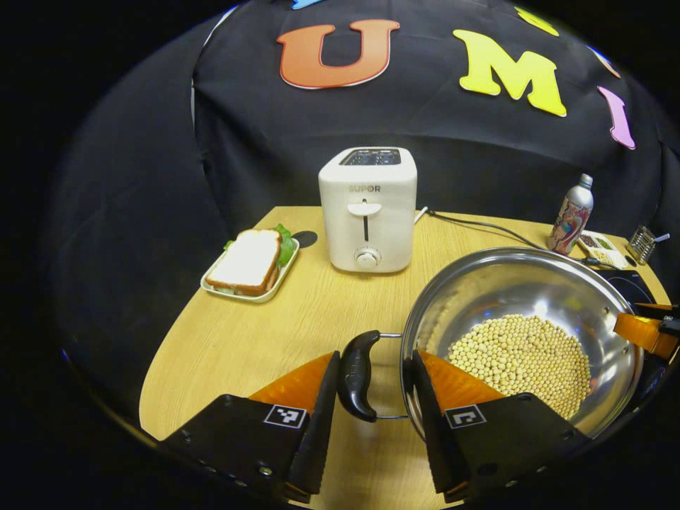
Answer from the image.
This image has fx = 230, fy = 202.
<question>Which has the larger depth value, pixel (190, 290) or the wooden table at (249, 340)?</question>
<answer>pixel (190, 290)</answer>
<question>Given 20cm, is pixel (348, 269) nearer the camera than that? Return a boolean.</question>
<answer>False</answer>
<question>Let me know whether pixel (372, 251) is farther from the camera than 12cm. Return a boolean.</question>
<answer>True</answer>
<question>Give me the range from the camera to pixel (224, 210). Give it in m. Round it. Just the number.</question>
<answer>0.59</answer>
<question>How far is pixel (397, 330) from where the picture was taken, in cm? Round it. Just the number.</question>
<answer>23</answer>
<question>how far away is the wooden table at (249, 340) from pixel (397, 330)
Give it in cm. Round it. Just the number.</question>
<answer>17</answer>
